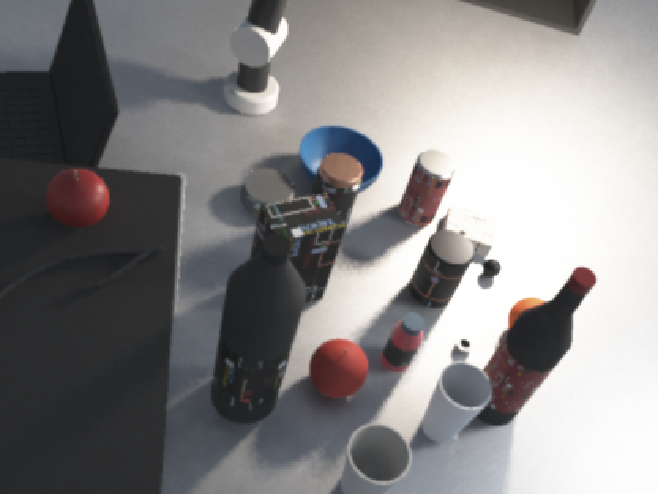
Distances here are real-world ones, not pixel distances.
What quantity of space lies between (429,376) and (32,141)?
71.2 centimetres

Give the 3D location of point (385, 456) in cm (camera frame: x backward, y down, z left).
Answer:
(-93.7, 26.5, -7.2)

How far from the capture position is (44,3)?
1.46 metres

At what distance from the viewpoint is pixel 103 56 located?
42.39 inches

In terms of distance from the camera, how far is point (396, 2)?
1719 mm

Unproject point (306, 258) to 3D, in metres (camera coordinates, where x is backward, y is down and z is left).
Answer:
(-1.030, 0.015, 0.029)

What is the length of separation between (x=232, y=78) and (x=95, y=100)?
1.126ft

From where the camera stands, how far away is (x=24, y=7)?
1437 mm

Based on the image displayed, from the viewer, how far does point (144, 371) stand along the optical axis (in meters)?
0.70

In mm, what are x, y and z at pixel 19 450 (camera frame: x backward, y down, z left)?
(-636, 169, 256)

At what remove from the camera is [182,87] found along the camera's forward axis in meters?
1.38

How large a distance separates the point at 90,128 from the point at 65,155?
12.7cm

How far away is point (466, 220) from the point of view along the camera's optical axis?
126.4 cm

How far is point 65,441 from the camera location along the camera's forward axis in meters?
0.65

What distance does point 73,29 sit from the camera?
1.21 m
